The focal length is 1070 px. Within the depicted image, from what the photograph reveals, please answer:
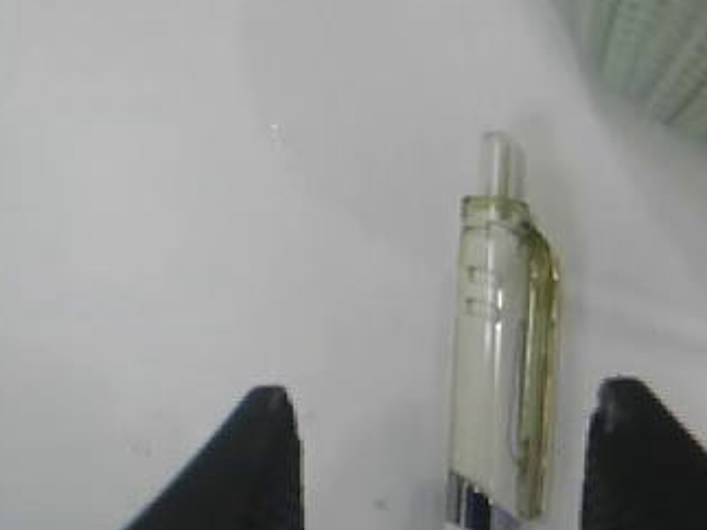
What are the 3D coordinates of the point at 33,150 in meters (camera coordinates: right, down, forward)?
(-0.053, -0.019, 0.184)

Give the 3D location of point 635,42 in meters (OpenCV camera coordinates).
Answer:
(0.031, -0.025, 0.116)

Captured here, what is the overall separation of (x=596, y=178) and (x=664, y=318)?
2.5 centimetres

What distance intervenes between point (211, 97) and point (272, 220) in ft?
0.08

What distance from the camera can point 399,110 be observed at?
0.18m

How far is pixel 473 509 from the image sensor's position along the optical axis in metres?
0.16

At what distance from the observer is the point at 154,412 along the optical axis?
0.583 feet

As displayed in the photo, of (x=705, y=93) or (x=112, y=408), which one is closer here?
(x=705, y=93)

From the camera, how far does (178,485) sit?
0.10 metres

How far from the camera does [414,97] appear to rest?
179 millimetres

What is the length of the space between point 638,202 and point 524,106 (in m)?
0.03

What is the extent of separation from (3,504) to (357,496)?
0.183ft

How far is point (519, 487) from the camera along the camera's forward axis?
164 millimetres

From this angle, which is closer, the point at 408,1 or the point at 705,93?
the point at 705,93

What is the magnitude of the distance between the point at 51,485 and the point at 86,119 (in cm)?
5.9

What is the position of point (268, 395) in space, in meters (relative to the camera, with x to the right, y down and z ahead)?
(-0.009, 0.014, 0.116)

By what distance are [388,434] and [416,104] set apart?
5.4 centimetres

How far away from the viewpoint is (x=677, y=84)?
12.4 centimetres

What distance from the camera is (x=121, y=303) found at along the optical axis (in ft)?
0.59

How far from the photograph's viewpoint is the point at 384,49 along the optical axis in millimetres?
180

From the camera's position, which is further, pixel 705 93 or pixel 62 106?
pixel 62 106
